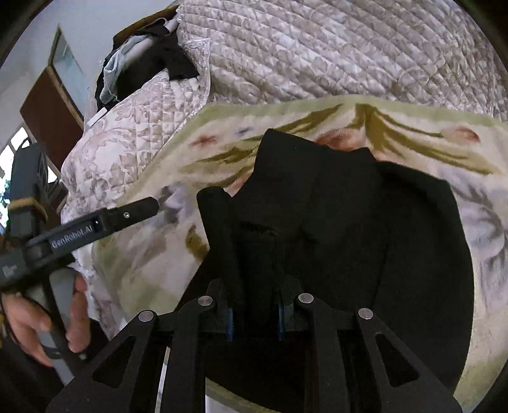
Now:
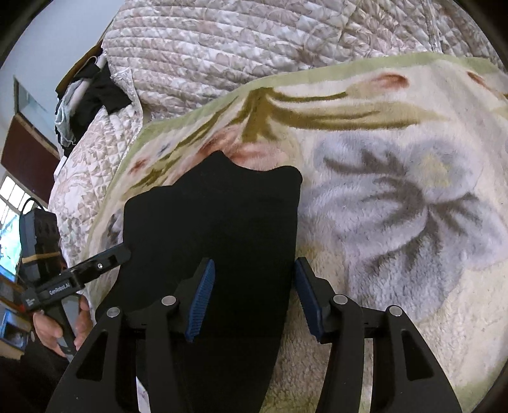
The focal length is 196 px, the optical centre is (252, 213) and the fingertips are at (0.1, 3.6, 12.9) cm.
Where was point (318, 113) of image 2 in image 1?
[428, 145]
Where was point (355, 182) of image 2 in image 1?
[470, 206]
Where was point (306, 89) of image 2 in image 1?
[407, 120]
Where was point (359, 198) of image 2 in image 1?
[477, 218]
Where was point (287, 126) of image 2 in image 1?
[407, 148]
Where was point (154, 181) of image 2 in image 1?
[238, 161]
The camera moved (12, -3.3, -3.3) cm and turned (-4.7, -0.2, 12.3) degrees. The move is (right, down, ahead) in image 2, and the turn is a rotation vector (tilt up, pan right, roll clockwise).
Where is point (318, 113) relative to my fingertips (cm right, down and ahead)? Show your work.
Match in image 1: (428, 145)
Lens distortion: too large to triangulate
Depth: about 17.5 cm
Right of the camera: about 6.8 cm
Down from the camera: about -10.3 cm
Offset = (right, down, depth) - fingertips = (6.8, -10.3, 17.5) - (0.1, 3.6, 12.9) = (6.7, -13.9, 4.6) cm
Between the fingers? no
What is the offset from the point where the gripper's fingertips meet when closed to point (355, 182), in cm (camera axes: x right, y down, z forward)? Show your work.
Match in image 1: (470, 206)
Lens distortion: too large to triangulate
Depth: about 11.7 cm
Right of the camera: about 6.8 cm
Down from the camera: about -2.1 cm
Offset = (right, down, depth) - fingertips = (6.8, -2.1, 11.7) - (0.1, 3.6, 12.9) = (6.7, -5.7, -1.2) cm
Between the fingers? no
